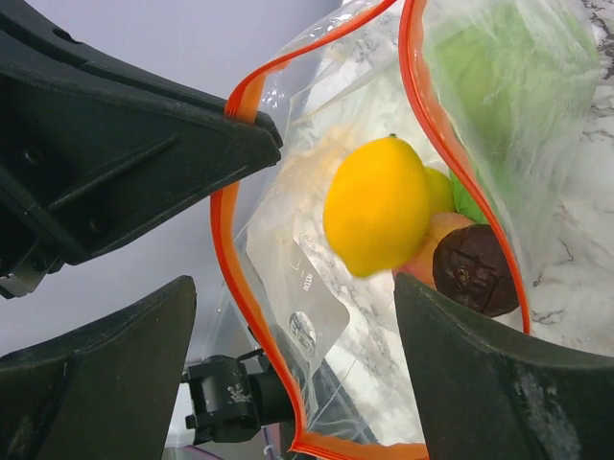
[request] Where along the depth axis is the spot at pixel (537,69), counting from the camera (mm)? Leave out the unit.
[reply] 267
[request] Need to know if the yellow fruit located at (376,204) is further from the camera than the spot at pixel (379,337).
[reply] no
[request] Is distance camera to the spot at pixel (225,47) smaller than 760 millimeters?
[reply] yes
